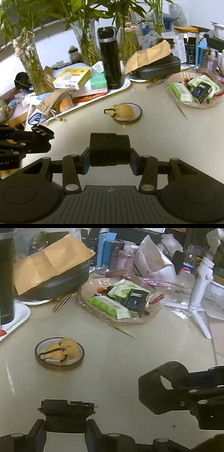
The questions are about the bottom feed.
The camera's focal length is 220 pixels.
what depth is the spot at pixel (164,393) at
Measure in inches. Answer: about 7.2 in
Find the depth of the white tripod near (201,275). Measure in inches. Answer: about 23.3 in
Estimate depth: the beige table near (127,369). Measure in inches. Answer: about 15.9 in
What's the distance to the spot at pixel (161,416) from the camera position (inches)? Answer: about 13.1 in
